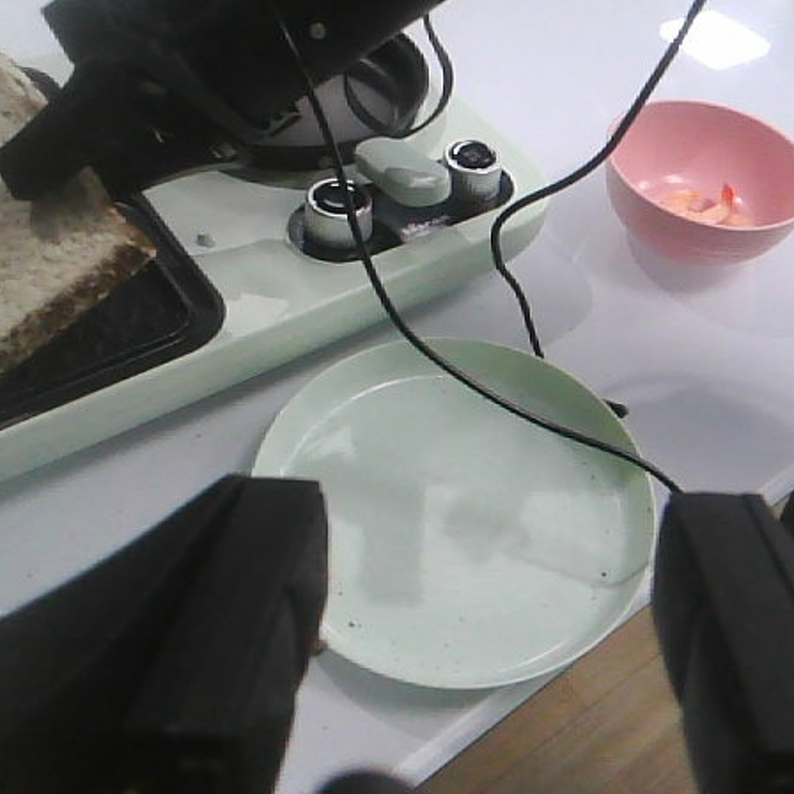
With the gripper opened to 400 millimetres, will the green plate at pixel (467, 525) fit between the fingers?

Yes.

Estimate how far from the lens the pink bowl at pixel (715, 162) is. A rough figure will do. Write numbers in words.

Six hundred millimetres.

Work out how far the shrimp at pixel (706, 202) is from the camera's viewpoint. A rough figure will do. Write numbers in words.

Five hundred eighty-eight millimetres.

